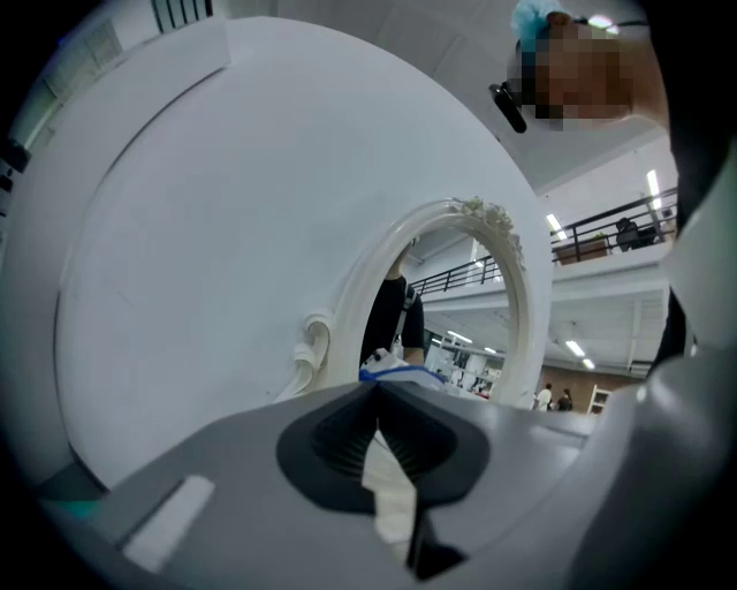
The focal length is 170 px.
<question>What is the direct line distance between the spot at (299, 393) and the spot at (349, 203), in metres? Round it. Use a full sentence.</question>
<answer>Taking depth into account, the spot at (299, 393) and the spot at (349, 203) are 0.34 m apart.</answer>
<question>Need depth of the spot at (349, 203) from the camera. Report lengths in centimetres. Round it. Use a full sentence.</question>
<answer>From the viewpoint of this photo, the spot at (349, 203) is 30 cm away.</answer>
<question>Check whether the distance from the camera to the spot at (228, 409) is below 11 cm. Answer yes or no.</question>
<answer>No</answer>
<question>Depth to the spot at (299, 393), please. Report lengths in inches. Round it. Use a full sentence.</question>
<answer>Along the camera's viewing axis, the spot at (299, 393) is 9 in out.</answer>
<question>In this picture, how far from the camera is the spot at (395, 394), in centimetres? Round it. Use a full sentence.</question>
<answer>The spot at (395, 394) lies at roughly 7 cm from the camera.</answer>
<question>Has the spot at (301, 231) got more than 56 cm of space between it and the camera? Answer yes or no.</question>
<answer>No</answer>
